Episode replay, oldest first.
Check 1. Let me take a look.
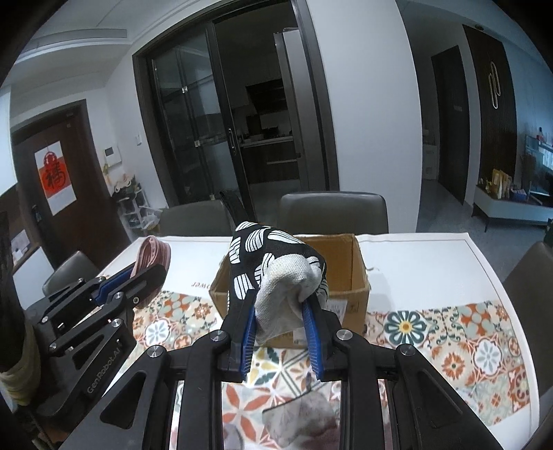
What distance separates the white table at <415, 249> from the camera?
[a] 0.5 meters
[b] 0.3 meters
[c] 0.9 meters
a
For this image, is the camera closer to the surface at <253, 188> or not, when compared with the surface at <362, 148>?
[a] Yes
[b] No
b
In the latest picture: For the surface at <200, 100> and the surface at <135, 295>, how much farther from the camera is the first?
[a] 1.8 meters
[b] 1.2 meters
b
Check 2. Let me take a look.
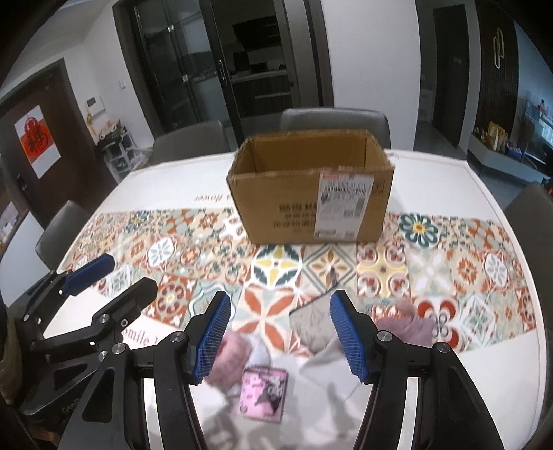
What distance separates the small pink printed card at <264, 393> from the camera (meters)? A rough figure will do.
0.2 meters.
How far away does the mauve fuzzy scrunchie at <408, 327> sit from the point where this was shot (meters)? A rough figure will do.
0.2 meters.
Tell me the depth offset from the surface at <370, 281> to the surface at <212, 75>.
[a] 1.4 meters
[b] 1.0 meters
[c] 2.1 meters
c
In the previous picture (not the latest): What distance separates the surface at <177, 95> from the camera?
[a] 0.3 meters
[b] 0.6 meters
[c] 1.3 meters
c
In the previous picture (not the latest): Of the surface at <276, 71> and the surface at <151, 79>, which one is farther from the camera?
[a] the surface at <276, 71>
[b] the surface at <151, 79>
a
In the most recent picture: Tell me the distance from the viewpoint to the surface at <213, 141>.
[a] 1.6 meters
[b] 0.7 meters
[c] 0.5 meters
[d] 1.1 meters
b
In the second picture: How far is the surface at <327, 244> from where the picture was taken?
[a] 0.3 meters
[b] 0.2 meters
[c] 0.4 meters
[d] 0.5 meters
c
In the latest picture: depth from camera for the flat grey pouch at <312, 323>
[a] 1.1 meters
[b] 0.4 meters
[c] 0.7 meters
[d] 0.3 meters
d
